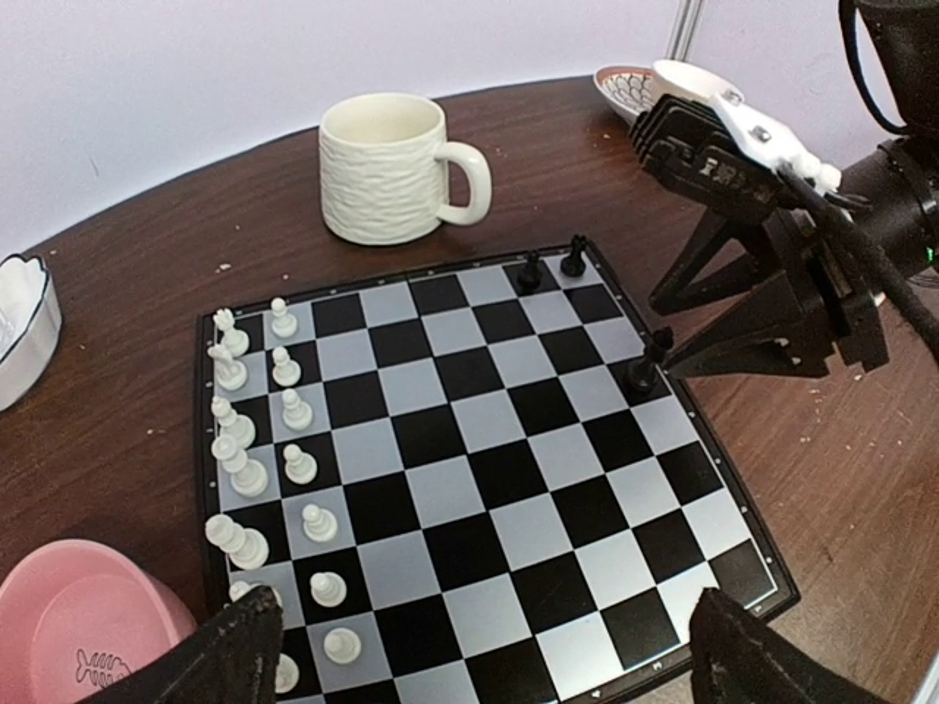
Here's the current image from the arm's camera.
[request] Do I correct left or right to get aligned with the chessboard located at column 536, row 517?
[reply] right
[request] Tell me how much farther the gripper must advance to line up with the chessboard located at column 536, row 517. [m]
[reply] 0.115 meters
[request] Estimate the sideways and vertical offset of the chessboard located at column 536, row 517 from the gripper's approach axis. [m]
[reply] right by 0.023 meters, then down by 0.073 meters
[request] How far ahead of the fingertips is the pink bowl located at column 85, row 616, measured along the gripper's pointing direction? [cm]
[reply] 4.0 centimeters
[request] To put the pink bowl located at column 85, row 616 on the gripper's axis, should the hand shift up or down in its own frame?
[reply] down
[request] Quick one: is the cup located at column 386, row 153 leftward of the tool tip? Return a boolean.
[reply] true
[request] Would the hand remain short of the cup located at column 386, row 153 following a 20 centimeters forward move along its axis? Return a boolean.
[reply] true
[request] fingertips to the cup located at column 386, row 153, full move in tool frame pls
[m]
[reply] left by 0.066 meters, then up by 0.090 meters, then forward by 0.261 meters
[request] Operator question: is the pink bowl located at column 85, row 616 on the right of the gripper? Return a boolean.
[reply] false
